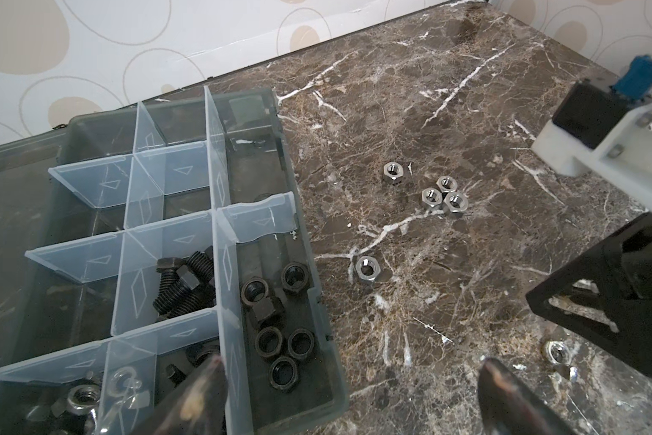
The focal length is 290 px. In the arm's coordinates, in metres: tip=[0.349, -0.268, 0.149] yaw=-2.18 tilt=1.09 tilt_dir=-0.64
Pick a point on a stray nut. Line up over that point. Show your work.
Stray nut: at (432, 197)
Where the gripper would land: (345, 397)
Error right in the image ≈ 0.094 m
Error up in the image ≈ 0.175 m
Image right, in the arm's axes = (cos(yaw), sin(yaw)) = (cos(-2.18), sin(-2.18)) = (-0.572, -0.820)
Image up, in the arm's axes = (-sin(yaw), cos(yaw)) = (0.820, -0.572)
Move = error right × image right + error up × image up = 0.094 × (-0.572, -0.820) + 0.175 × (0.820, -0.572) = (0.090, -0.177) m
Goal = tip + move = (0.349, -0.268) + (0.090, -0.177) = (0.439, -0.445) m
Distance to move = √(0.090² + (-0.177)²) = 0.199 m
Lined up to begin with (within 0.02 m)? 0.199 ≥ 0.02, so no
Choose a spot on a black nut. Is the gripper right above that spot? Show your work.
Black nut: at (302, 339)
Where the gripper would land: (345, 397)
Error right in the image ≈ -0.032 m
Error up in the image ≈ 0.040 m
Image right, in the arm's axes = (cos(yaw), sin(yaw)) = (cos(-2.18), sin(-2.18)) = (-0.572, -0.820)
Image up, in the arm's axes = (-sin(yaw), cos(yaw)) = (0.820, -0.572)
Move = error right × image right + error up × image up = -0.032 × (-0.572, -0.820) + 0.040 × (0.820, -0.572) = (0.051, 0.003) m
Goal = tip + move = (0.349, -0.268) + (0.051, 0.003) = (0.400, -0.265) m
Distance to move = √(0.051² + 0.003²) = 0.051 m
Lined up (within 0.02 m)? 0.051 ≥ 0.02, so no
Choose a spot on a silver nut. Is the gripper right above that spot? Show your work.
Silver nut: at (393, 168)
Where the gripper would land: (345, 397)
Error right in the image ≈ 0.054 m
Error up in the image ≈ 0.209 m
Image right, in the arm's axes = (cos(yaw), sin(yaw)) = (cos(-2.18), sin(-2.18)) = (-0.572, -0.820)
Image up, in the arm's axes = (-sin(yaw), cos(yaw)) = (0.820, -0.572)
Move = error right × image right + error up × image up = 0.054 × (-0.572, -0.820) + 0.209 × (0.820, -0.572) = (0.140, -0.164) m
Goal = tip + move = (0.349, -0.268) + (0.140, -0.164) = (0.489, -0.432) m
Distance to move = √(0.140² + (-0.164)²) = 0.216 m
Lined up (within 0.02 m)? 0.216 ≥ 0.02, so no
